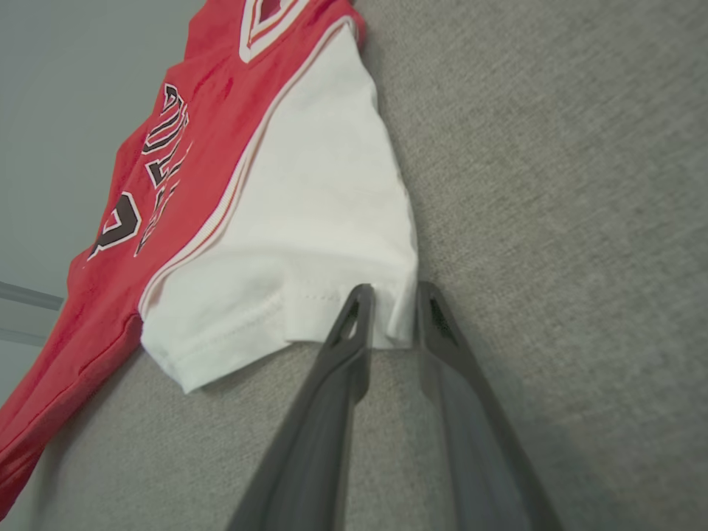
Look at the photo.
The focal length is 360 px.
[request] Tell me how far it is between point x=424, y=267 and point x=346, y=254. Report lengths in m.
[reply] 0.023 metres
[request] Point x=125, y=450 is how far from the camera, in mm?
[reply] 181 millimetres
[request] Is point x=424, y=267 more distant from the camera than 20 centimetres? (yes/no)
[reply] no
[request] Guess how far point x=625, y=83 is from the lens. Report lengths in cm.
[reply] 7.4 centimetres
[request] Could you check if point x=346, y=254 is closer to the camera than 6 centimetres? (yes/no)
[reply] no
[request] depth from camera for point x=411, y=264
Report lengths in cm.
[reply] 9.3 centimetres
